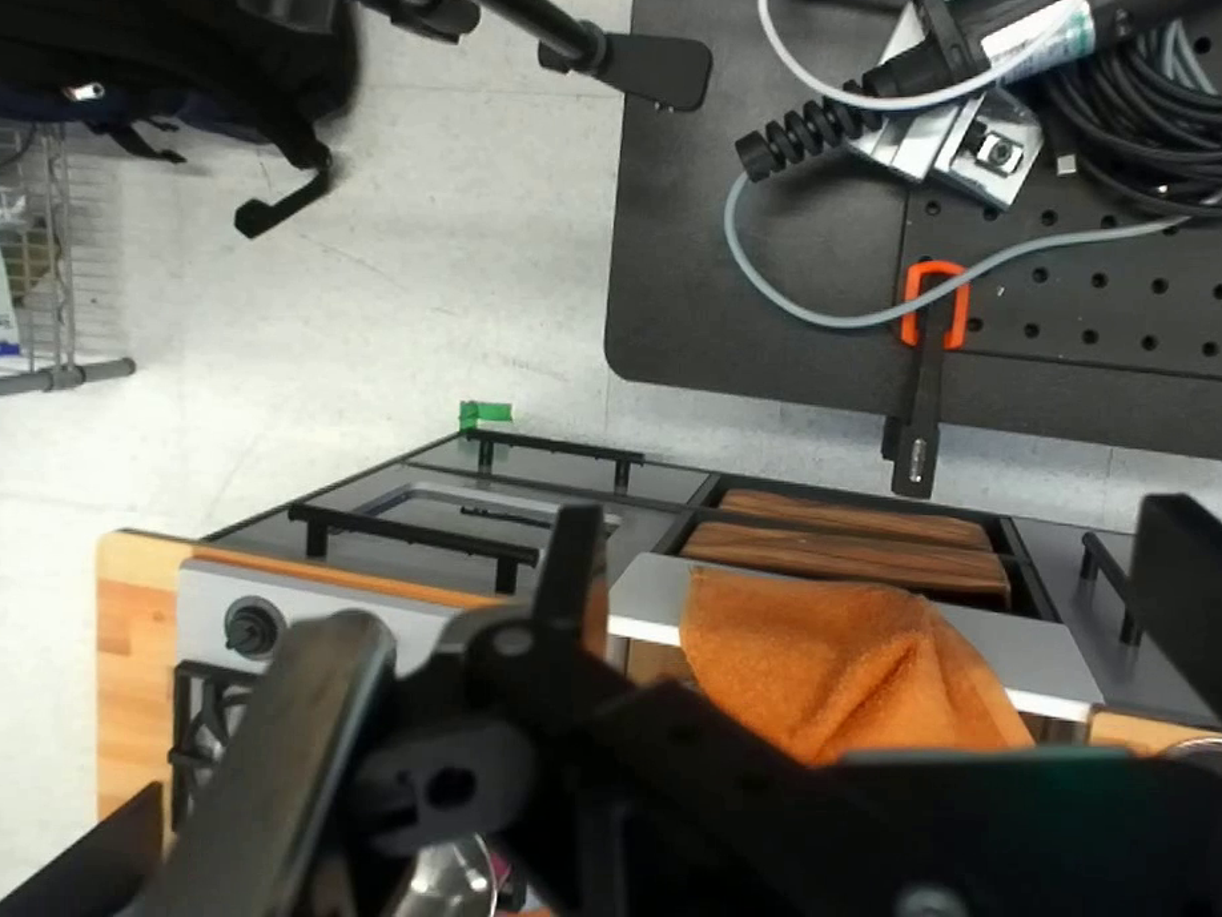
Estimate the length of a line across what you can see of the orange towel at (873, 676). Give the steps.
Real span ~ 22.4 cm
Edge pixels: (684, 658), (1005, 690)
Span in pixels = sqrt((1005 - 684)**2 + (690 - 658)**2) = 323 px
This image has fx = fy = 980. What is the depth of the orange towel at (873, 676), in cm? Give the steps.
Depth = focal length * real span / span in pixels = 980 * 22.4 / 323 = 68.0 cm
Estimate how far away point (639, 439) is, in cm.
125.6
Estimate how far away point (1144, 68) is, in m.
0.42
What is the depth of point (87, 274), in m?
1.33
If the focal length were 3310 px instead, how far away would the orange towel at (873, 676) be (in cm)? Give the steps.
Depth = focal length * real span / span in pixels = 3310 * 22.4 / 323 = 229.5 cm
